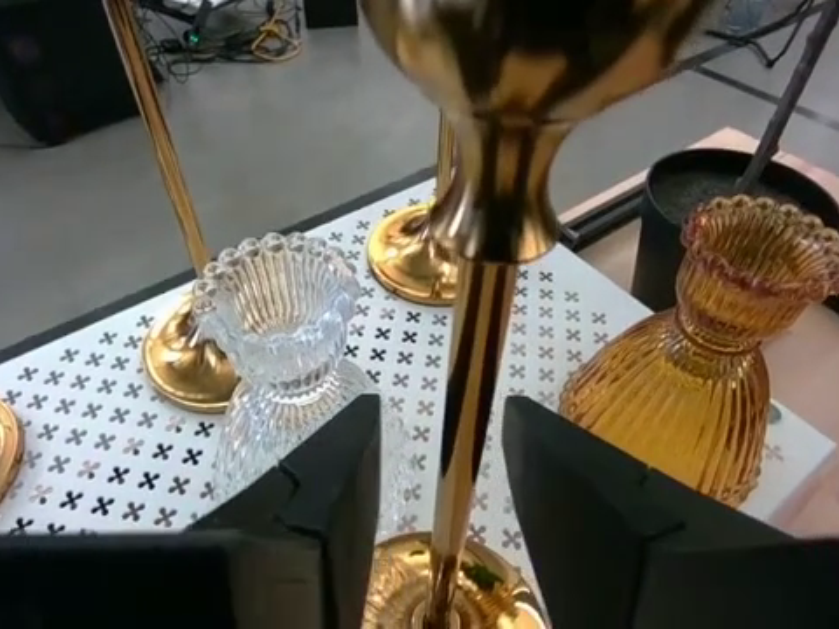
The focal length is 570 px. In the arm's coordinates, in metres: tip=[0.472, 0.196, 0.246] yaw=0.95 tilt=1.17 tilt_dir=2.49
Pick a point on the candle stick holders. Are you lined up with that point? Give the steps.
Candle stick holders: pixel (474, 332)
Going straight down, the gripper lands at: (412, 583)
Offset right in the picture ≈ -0.002 m
Offset up in the picture ≈ -0.013 m, ignoring height (the point only appears above the landing spot because of the viewpoint)
Picture right, in the arm's axes = (cos(yaw), sin(yaw)) = (cos(0.95), sin(0.95)) = (0.582, 0.813)
Picture up, in the arm's axes = (-sin(yaw), cos(yaw)) = (-0.813, 0.582)
Move = offset right × picture right + offset up × picture up = -0.002 × (0.582, 0.813) + (-0.013) × (-0.813, 0.582) = (0.009, -0.009) m
Target = tip + move = (0.472, 0.196) + (0.009, -0.009) = (0.481, 0.187) m
Length of the move = √(0.009² + (-0.009)²) = 0.013 m
Lined up (within 0.02 m)? 0.013 < 0.02, so yes
